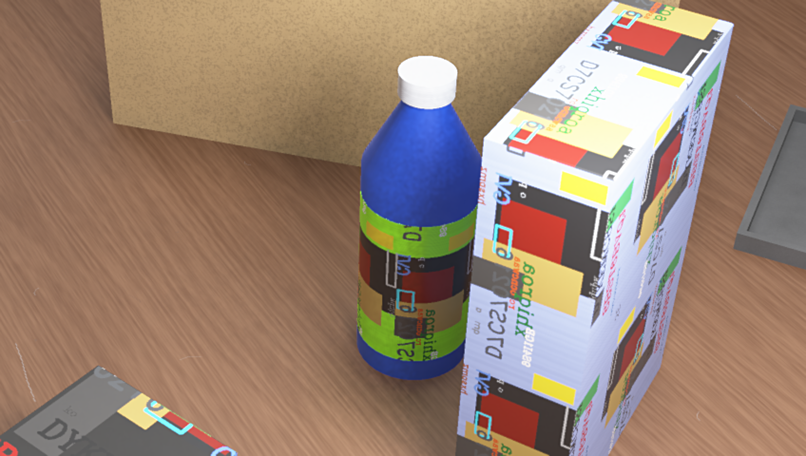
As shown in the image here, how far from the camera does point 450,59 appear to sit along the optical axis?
0.882 meters

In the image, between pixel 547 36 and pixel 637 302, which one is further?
pixel 547 36

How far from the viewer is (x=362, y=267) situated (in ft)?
2.495

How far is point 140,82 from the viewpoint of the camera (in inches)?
37.59

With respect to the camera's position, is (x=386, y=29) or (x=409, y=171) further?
(x=386, y=29)

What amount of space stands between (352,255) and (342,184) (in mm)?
77

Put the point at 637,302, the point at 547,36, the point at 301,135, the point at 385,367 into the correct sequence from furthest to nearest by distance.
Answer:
the point at 301,135 → the point at 547,36 → the point at 385,367 → the point at 637,302

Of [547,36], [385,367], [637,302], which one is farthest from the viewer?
[547,36]

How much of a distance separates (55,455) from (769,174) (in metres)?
0.531

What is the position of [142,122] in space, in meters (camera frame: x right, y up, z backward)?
(-0.187, 0.076, -0.976)

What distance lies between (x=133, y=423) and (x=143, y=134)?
13.84 inches

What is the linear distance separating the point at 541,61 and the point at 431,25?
7.4 cm

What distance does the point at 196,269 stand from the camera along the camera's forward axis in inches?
33.72

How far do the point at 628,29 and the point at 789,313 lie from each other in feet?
0.910

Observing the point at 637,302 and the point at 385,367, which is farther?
the point at 385,367

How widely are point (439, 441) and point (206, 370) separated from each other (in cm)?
14.3

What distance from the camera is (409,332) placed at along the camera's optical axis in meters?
0.763

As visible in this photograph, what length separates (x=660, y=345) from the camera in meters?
0.776

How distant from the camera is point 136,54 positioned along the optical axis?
0.941m

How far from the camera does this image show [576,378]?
62.3 cm

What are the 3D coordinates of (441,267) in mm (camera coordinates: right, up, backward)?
(21, -21, -737)

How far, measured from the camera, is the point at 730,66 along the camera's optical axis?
1.081 m

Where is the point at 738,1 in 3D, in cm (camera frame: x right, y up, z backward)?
(28.7, 19.4, -116.8)
